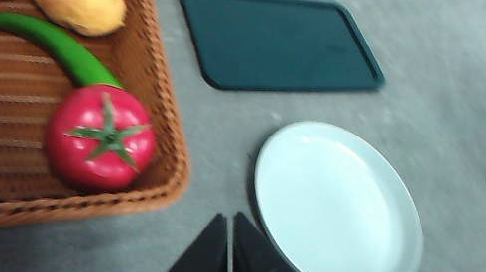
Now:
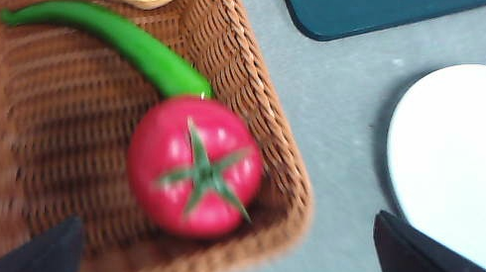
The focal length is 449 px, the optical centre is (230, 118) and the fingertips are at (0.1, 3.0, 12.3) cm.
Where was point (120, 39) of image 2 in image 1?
[59, 45]
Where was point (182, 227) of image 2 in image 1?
[84, 171]
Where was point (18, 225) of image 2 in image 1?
out of view
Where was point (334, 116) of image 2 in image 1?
[221, 143]
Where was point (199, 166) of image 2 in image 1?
[106, 130]
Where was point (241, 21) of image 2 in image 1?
[159, 51]
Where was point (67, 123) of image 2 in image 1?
[1, 103]
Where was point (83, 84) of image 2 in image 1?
[21, 79]
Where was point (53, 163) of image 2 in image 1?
out of view
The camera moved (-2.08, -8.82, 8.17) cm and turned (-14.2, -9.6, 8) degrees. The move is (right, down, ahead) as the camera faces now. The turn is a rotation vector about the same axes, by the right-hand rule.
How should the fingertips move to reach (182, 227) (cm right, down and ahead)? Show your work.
In image 1: (84, 171)
Lens distortion: small
With the camera's turn undone = (84, 171) rotated by (14.2, 9.6, -8) degrees = (165, 73)
Parallax in y = 73 - 227 = -154 px
Pixels from centre = 73 - 118 = -45 px
Depth = (focal length * move down - pixels from centre * move ahead) / parallax = (449 * (-8.82) - (-45) * 8.17) / (-154) = (-3960.18 - (-367.65)) / (-154) = -3592.53 / (-154) = 23.3 cm
Right of the camera = (x - centre x) * depth / focal length = (182 - 230) * 23.3 / 449 = -2.5 cm
Down from the camera = (y - centre y) * depth / focal length = (227 - 118) * 23.3 / 449 = 5.7 cm
From the fingertips = (right, down, depth) - fingertips = (-2.5, 5.7, 23.3) - (0.1, 3.0, 12.3) = (-2.6, 2.7, 11.0) cm
If I closed now, would that point be between the fingertips? no
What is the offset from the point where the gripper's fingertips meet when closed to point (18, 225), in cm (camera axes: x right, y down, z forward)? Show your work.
In image 1: out of view, so can't triangulate
Depth by eye ~ 27.3 cm
Right of the camera = (x - centre x) * depth / focal length = (18 - 230) * 27.3 / 449 = -12.9 cm
Down from the camera = (y - centre y) * depth / focal length = (225 - 118) * 27.3 / 449 = 6.5 cm
From the fingertips = (right, down, depth) - fingertips = (-12.9, 6.5, 27.3) - (0.1, 3.0, 12.3) = (-13.0, 3.5, 15.0) cm
If I closed now, would that point be between the fingertips? no
